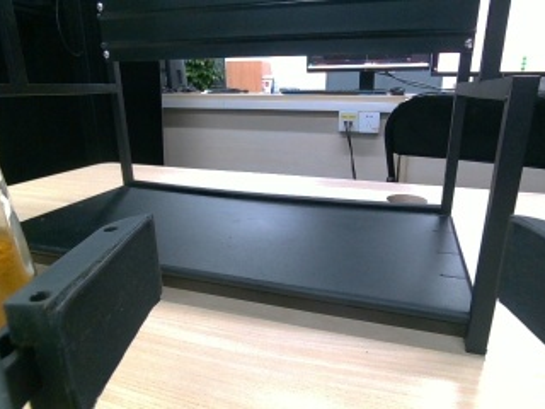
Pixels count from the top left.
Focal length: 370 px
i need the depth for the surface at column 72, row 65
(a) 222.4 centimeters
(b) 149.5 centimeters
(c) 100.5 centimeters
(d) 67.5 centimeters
b

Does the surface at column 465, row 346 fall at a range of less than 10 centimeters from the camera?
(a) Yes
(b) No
b

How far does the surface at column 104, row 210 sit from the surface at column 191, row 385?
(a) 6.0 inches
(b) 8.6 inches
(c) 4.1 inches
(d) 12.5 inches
d

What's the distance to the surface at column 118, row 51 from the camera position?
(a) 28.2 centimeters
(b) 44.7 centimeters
b

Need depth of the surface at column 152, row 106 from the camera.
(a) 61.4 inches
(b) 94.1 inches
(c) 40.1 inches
a

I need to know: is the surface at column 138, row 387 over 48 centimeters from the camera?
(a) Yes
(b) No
b

